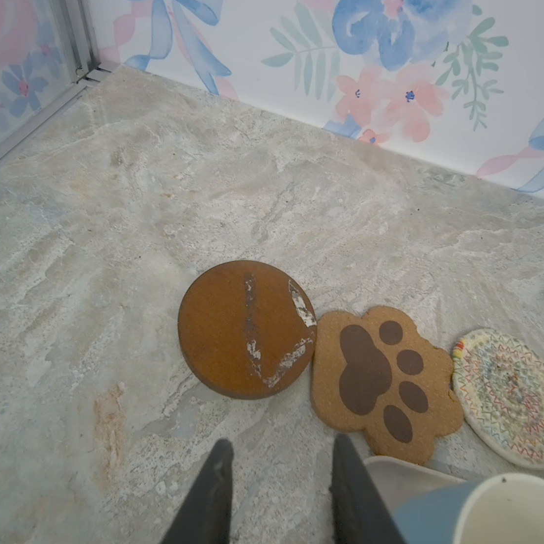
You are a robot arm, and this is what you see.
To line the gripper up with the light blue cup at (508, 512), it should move 107 mm right and 74 mm down.
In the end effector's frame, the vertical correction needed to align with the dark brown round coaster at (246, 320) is 65 mm down.
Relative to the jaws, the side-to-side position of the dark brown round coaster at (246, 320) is 21 mm left.
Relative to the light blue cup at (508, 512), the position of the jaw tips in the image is higher.
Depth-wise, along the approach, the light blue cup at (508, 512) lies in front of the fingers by 25 mm.
